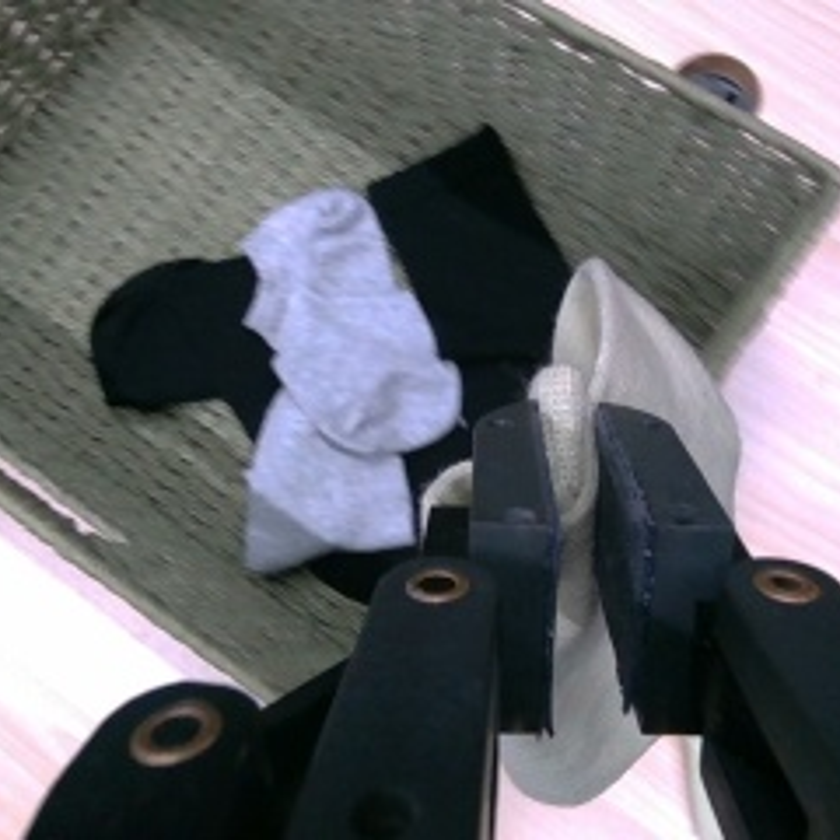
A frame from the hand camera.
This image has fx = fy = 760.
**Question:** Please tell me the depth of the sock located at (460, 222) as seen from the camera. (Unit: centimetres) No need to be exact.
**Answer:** 38 cm

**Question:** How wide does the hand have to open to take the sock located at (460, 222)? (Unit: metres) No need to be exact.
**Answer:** 0.07 m

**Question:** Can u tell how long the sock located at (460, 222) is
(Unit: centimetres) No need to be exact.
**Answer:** 11 cm

